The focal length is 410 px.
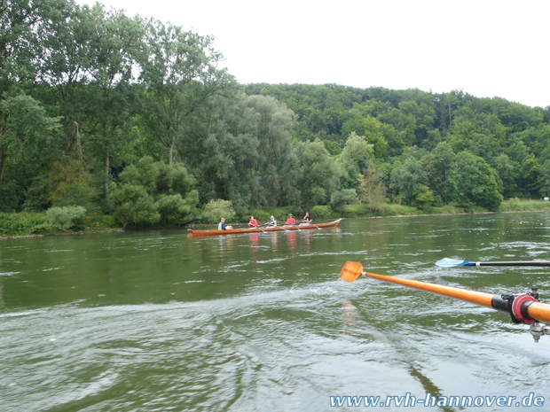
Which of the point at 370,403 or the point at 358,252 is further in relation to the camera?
the point at 358,252

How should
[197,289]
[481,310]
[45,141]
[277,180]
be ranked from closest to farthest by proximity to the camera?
[481,310]
[197,289]
[45,141]
[277,180]

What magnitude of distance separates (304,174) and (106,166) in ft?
77.4

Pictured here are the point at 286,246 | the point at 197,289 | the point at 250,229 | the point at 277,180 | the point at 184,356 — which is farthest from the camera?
the point at 277,180

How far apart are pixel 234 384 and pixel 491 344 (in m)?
3.46

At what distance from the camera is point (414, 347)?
17.8 ft

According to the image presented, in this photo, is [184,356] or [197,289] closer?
[184,356]

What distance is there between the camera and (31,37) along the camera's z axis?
31.4m

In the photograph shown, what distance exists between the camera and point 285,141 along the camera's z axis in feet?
159

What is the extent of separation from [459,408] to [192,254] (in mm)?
13848

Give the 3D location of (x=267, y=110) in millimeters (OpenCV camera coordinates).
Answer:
(-874, -11108, 47469)

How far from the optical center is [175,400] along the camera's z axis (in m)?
4.29

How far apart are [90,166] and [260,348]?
3550 centimetres

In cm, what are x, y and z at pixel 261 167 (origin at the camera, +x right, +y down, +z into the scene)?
(-164, -464, 4872)

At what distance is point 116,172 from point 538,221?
148 ft

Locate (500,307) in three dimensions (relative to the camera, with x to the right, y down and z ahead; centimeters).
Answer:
(203, 92, 368)

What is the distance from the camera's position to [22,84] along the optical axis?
105ft

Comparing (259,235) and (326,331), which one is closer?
(326,331)

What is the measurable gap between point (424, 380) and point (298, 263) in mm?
8965

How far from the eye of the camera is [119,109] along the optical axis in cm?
3766

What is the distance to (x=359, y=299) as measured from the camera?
829 centimetres

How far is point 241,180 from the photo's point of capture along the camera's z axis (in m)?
46.5

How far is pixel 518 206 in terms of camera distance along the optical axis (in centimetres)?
6769
